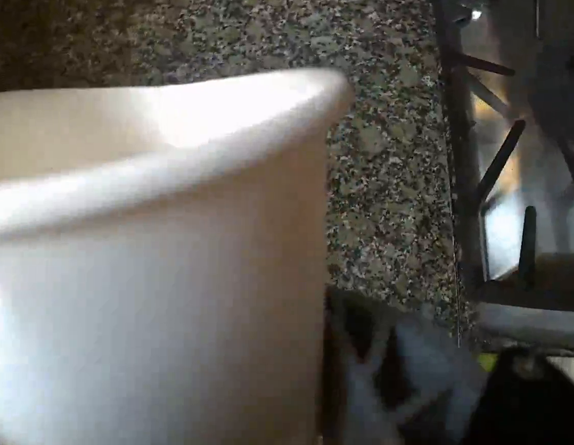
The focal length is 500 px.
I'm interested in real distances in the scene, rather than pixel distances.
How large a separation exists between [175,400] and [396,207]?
467 millimetres

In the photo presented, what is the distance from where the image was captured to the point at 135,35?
48.2 centimetres

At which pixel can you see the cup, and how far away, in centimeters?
(127,309), 5.7 centimeters

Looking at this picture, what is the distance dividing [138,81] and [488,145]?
0.321m

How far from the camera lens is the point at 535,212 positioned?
0.370m

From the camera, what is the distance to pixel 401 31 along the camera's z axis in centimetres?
54.6

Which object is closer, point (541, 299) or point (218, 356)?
point (218, 356)

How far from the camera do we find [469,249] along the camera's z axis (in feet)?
1.486

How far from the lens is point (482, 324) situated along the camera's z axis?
17.37 inches

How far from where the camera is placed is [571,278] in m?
0.334

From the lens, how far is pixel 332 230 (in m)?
0.498

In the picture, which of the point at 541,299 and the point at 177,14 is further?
the point at 177,14

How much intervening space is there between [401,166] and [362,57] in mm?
121

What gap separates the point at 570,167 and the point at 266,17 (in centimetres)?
32.3

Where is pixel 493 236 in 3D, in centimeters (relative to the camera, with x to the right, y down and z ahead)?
(16.1, 1.2, 41.9)

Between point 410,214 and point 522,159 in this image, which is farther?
point 410,214

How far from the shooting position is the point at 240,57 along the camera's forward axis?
1.649ft

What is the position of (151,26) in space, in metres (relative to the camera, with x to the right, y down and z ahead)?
(-0.134, -0.203, 0.487)
